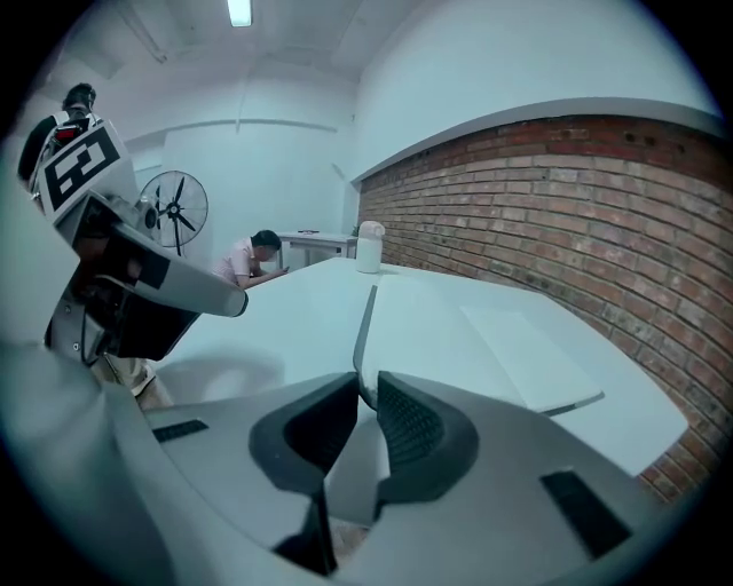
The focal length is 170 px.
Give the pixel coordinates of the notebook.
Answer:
[458,326]

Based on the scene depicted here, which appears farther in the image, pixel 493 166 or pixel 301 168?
pixel 301 168

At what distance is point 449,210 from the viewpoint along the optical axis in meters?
0.857

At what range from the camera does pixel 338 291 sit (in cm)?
33.4

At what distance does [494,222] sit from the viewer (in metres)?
0.632

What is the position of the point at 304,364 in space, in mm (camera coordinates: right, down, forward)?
(-61, 75, 157)

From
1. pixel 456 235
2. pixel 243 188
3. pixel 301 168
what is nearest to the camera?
pixel 456 235

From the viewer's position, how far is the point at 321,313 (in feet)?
0.829

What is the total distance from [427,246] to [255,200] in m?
1.921

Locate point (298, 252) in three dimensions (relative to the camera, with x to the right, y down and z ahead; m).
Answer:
(-0.852, -0.465, 2.067)

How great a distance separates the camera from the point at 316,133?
166.5cm

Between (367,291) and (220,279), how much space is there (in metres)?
0.270

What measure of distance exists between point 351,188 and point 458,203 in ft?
5.406

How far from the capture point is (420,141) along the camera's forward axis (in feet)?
2.645

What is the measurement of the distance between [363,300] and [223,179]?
7.579 ft

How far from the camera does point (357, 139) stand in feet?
5.543

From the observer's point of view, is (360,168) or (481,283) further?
(360,168)

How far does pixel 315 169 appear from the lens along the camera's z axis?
1.833 metres
